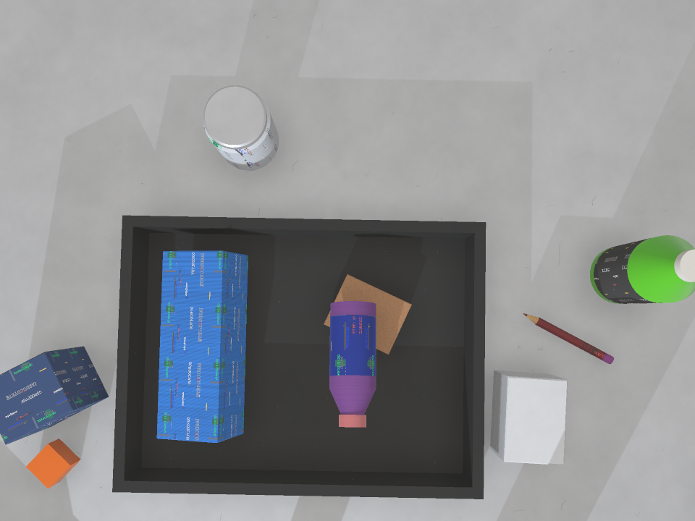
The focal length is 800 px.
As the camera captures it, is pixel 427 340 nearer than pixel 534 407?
No

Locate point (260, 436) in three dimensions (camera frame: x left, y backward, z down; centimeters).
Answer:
(10.1, -93.1, 20.6)

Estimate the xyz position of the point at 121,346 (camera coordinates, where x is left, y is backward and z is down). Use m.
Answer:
(0.246, -0.866, 0.094)

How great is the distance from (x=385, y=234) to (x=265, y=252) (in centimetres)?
14.8

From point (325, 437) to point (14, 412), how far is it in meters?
0.340

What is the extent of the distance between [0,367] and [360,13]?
60.3 cm

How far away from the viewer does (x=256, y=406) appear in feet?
3.062

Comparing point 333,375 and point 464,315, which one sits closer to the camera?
point 333,375

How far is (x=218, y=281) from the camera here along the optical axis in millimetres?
858

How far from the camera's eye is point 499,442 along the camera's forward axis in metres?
0.881

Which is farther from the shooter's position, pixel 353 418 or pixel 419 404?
pixel 419 404

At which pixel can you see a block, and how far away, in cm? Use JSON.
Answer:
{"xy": [528, 417], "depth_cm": 85.2}

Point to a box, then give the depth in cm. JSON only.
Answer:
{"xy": [202, 346], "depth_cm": 85.9}

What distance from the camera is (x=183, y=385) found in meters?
0.862

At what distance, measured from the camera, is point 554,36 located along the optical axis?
0.963m

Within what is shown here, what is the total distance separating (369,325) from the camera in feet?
2.839

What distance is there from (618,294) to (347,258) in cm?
30.8

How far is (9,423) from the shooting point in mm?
812

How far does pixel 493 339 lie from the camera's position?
3.088ft
